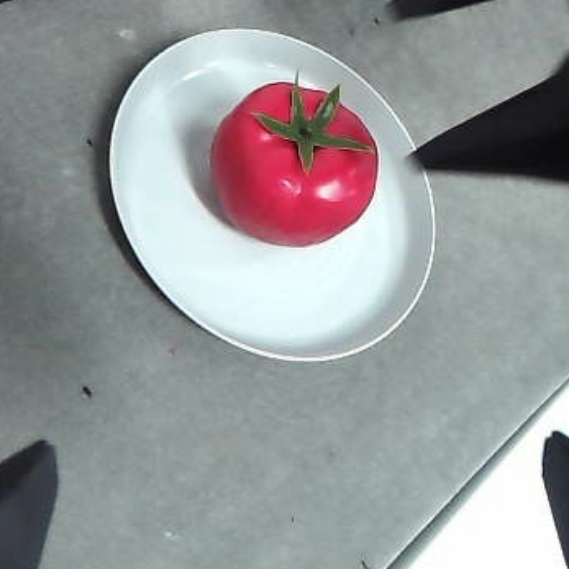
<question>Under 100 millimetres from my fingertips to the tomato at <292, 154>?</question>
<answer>no</answer>
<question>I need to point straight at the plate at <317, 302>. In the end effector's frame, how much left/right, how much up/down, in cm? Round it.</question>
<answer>right 1, down 8</answer>
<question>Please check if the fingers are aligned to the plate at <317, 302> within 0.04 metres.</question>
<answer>no</answer>
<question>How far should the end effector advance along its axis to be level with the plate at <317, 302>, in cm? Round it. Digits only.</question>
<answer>26</answer>
